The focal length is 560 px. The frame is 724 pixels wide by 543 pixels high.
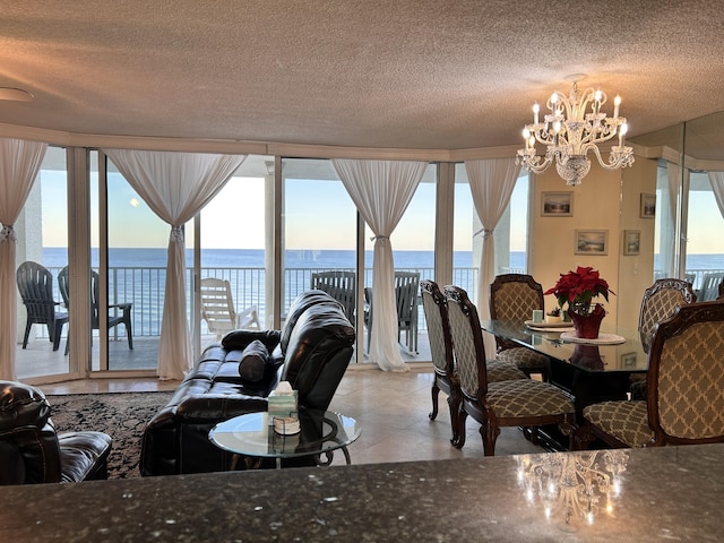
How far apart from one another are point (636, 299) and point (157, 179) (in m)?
4.88

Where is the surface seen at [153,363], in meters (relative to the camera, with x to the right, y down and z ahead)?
(-2.14, 0.95, 5.70)

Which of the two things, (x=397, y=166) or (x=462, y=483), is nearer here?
(x=462, y=483)

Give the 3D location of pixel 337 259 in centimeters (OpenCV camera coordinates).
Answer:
(-27, -13, 609)

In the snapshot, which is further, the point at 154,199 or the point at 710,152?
the point at 154,199

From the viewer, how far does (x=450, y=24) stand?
251cm

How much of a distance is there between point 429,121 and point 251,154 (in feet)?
6.57

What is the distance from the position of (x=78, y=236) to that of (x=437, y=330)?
3.69m

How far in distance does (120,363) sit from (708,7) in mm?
5526

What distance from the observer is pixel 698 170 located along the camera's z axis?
15.3 feet

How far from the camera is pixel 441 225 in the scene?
612 centimetres

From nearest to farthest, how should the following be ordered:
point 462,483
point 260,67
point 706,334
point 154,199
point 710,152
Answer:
point 462,483 → point 706,334 → point 260,67 → point 710,152 → point 154,199

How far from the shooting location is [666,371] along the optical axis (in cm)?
252

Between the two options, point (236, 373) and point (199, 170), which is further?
point (199, 170)

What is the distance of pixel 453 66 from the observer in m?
3.12

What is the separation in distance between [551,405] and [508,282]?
1.77 meters

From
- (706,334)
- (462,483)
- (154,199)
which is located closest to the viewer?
(462,483)

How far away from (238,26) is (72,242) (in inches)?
146

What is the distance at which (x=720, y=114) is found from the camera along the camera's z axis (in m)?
4.24

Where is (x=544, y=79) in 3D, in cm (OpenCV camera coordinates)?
(111, -116, 336)

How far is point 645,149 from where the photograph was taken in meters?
5.16

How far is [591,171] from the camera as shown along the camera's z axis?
18.0 ft

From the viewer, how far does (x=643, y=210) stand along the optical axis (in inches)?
211
